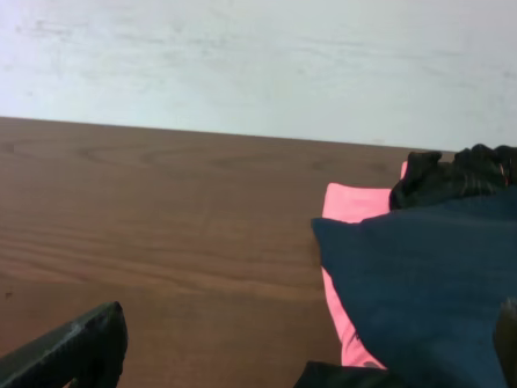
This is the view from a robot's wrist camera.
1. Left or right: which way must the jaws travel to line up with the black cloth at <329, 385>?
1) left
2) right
2
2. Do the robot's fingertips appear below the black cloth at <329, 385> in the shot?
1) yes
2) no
2
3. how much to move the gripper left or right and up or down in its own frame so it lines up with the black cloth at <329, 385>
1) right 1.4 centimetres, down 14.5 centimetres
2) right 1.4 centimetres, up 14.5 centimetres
1
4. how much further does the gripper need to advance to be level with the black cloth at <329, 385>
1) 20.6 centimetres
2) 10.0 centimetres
2
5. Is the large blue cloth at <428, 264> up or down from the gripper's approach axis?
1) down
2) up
1
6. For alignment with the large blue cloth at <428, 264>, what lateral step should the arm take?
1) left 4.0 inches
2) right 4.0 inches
2
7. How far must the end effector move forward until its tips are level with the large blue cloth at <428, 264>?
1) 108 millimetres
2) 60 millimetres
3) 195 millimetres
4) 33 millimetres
3
